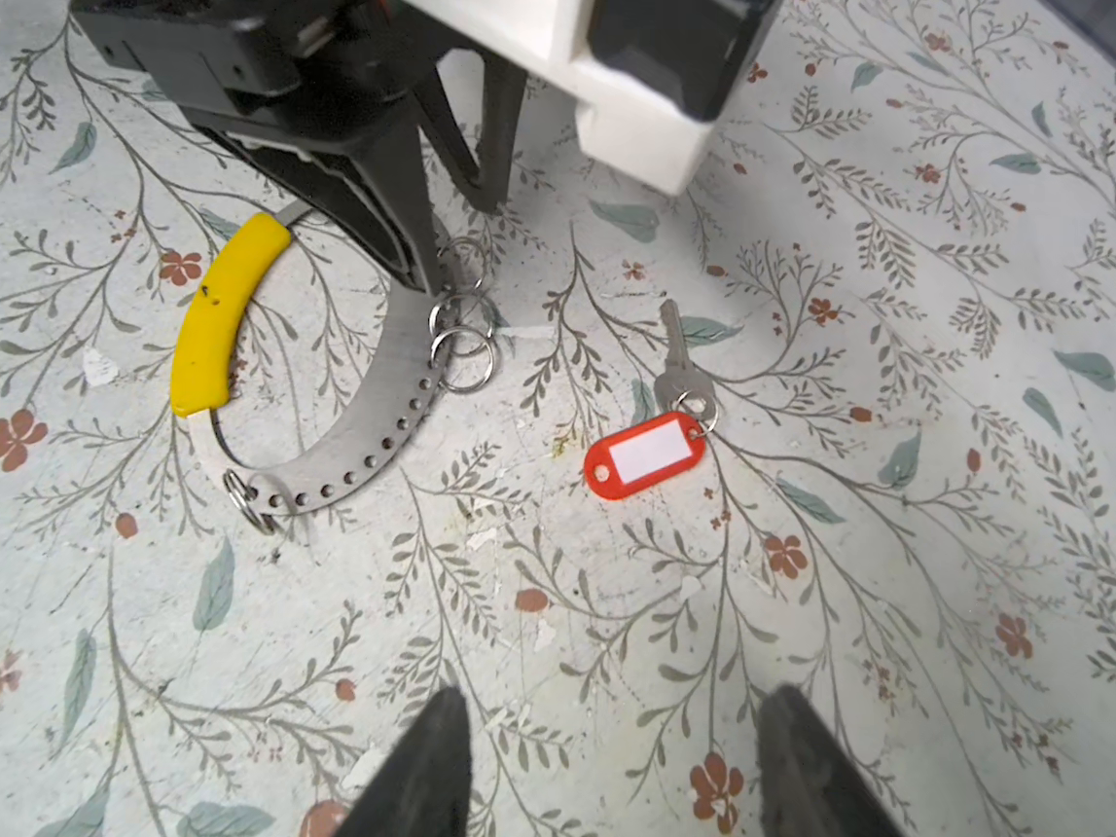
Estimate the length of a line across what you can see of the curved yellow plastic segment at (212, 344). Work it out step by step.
True size ≈ 8.1 cm
Opposite edges: (183, 418), (264, 213)
Size in pixels = √((264 − 183)² + (418 − 213)²) = 220 px
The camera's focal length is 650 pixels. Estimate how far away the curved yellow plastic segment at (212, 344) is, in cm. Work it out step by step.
Depth = focal length × true size ÷ size in pixels = 650 × 8.1 ÷ 220 = 23.9 cm
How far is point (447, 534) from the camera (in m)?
0.225
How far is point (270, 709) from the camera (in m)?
0.194
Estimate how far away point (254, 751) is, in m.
0.189
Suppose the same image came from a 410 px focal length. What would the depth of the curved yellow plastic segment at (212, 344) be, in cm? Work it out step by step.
Depth = focal length × true size ÷ size in pixels = 410 × 8.1 ÷ 220 = 15.1 cm
